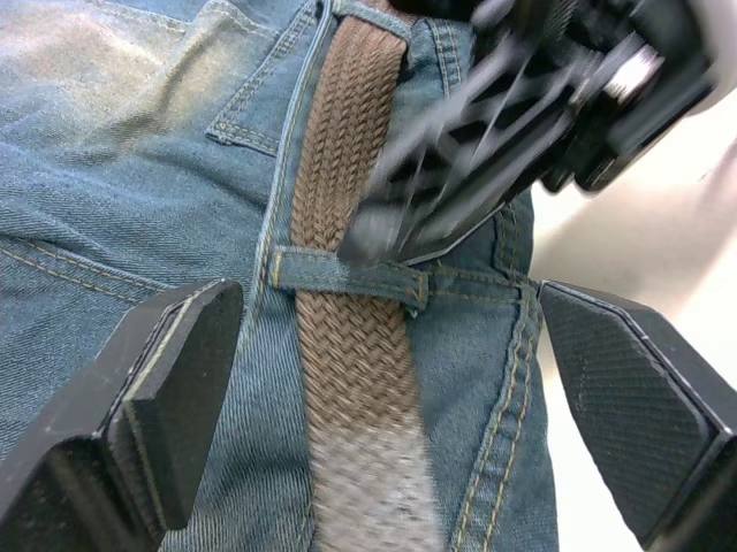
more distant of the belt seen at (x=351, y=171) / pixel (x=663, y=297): pixel (x=663, y=297)
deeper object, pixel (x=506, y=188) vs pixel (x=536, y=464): pixel (x=536, y=464)
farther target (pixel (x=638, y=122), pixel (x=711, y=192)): pixel (x=711, y=192)
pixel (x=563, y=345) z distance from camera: 9.3 centimeters
